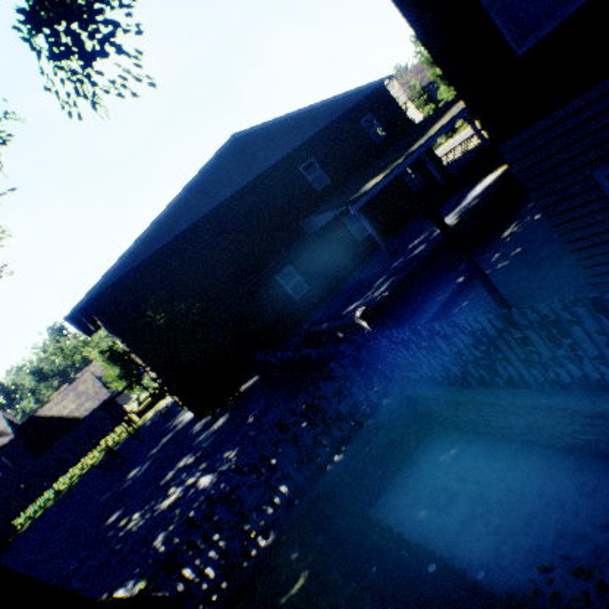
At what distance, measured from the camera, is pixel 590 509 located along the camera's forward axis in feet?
16.1

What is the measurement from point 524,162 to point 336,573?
237 inches

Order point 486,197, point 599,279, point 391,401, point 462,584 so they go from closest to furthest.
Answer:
point 462,584, point 599,279, point 391,401, point 486,197

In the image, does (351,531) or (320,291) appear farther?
(320,291)

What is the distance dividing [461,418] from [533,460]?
151 cm

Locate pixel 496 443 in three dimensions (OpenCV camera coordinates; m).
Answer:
(3.01, 2.18, 6.99)

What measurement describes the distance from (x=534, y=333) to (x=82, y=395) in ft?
224

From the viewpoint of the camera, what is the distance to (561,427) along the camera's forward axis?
217 inches

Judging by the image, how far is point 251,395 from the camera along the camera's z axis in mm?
18166

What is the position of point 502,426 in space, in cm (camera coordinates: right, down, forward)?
(295, 181, 664)

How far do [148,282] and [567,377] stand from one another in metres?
19.8

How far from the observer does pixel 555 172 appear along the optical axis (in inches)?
240

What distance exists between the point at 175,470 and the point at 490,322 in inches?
575

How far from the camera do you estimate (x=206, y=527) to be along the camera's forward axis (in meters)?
10.3

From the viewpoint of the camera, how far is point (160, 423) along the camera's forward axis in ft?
104

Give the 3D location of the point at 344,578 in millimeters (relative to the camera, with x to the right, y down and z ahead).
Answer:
(497, 3271, 5585)

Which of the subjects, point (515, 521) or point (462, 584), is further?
point (515, 521)

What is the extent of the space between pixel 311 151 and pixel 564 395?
22571mm

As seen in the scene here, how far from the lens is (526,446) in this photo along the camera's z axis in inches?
254

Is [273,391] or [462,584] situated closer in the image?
[462,584]

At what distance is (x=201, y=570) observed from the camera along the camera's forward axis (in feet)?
24.0

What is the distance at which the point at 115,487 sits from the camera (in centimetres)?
2348

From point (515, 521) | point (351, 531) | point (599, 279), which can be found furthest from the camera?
point (599, 279)
